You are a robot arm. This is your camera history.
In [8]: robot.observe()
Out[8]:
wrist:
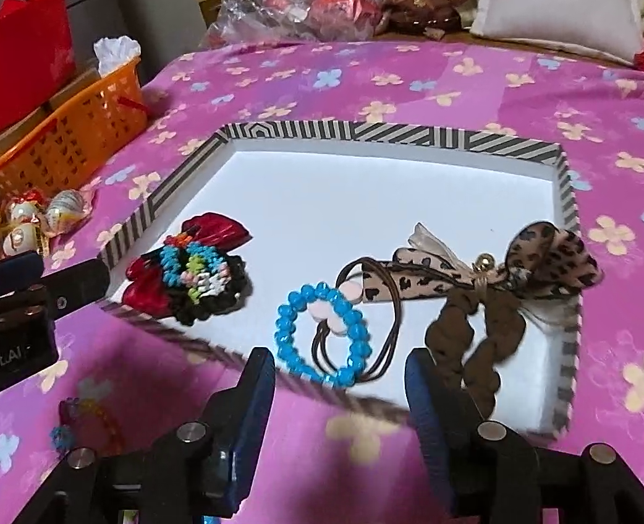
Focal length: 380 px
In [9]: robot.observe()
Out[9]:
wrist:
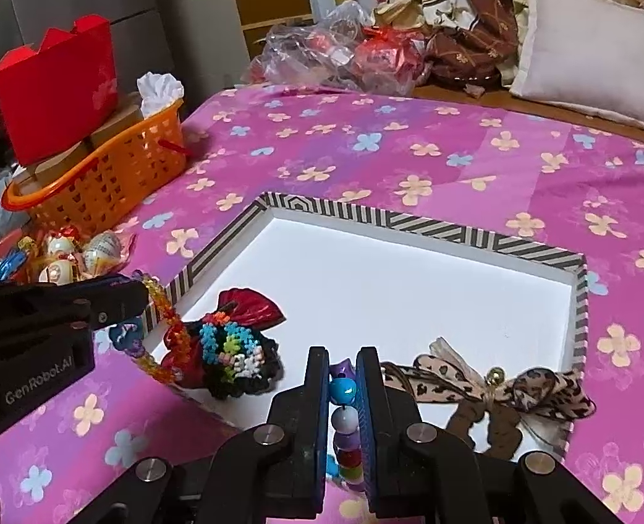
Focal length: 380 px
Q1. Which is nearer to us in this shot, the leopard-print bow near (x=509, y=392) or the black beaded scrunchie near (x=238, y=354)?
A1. leopard-print bow

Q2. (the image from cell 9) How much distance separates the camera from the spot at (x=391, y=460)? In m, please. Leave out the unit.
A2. 0.070

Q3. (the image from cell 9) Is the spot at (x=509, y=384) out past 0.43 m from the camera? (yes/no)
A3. no

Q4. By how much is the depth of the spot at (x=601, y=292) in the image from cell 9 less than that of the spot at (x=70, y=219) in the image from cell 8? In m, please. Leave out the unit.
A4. 0.096

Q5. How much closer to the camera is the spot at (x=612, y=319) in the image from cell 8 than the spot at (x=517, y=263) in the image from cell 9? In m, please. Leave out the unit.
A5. 0.115

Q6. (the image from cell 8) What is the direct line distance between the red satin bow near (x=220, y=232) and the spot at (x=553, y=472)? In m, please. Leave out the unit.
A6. 0.271

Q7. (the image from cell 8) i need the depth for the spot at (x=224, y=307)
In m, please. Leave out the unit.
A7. 0.244

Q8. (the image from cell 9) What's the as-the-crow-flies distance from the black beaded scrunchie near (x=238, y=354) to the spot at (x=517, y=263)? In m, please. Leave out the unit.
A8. 0.242

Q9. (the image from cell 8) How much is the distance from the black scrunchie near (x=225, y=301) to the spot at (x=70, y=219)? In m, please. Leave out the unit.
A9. 0.269

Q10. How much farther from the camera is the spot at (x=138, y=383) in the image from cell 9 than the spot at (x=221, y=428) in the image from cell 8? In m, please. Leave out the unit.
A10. 0.213

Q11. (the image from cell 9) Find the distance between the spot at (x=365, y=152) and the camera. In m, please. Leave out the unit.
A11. 0.522

